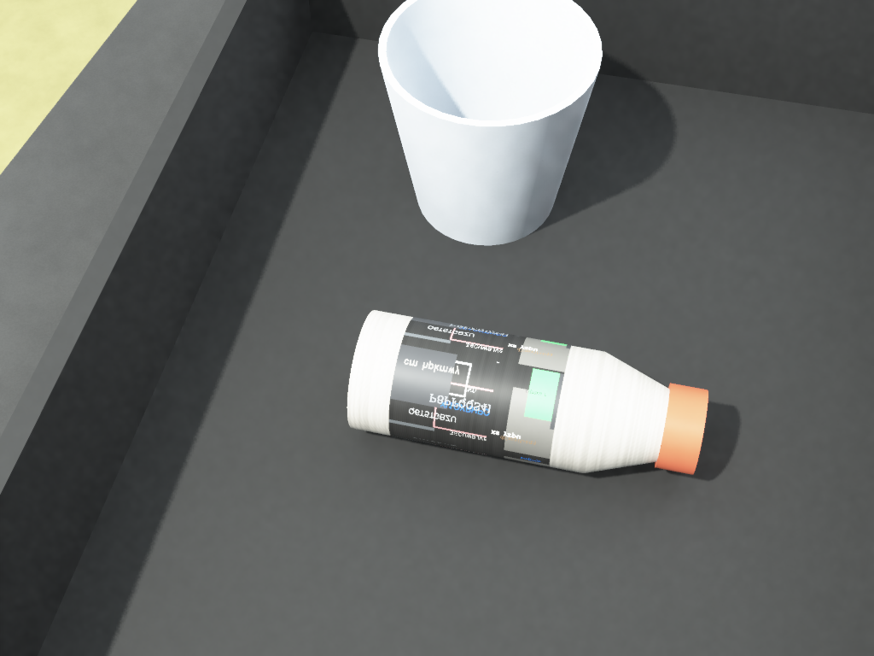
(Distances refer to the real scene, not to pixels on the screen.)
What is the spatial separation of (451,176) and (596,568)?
0.512ft

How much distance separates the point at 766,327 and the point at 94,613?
271 mm

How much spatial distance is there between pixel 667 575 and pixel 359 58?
11.29 inches

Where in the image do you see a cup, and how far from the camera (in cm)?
(488, 82), 51.4 cm

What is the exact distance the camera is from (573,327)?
1.577ft

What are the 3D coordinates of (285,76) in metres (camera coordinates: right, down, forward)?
(-0.069, -0.115, 0.557)

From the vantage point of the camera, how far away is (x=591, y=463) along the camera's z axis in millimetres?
419

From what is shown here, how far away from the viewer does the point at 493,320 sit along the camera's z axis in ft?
1.585

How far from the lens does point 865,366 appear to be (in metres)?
0.468

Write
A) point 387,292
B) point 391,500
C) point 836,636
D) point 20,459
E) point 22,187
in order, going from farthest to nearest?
1. point 22,187
2. point 387,292
3. point 391,500
4. point 836,636
5. point 20,459

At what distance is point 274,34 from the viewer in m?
0.531

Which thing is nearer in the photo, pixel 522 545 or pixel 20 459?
pixel 20 459

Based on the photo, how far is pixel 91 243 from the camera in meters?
0.514

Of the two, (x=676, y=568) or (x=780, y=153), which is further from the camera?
(x=780, y=153)

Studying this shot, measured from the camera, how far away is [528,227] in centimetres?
50.4

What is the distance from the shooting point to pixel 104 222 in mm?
520

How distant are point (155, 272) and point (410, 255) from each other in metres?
0.109

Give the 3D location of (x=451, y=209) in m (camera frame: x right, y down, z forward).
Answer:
(0.006, -0.047, 0.488)
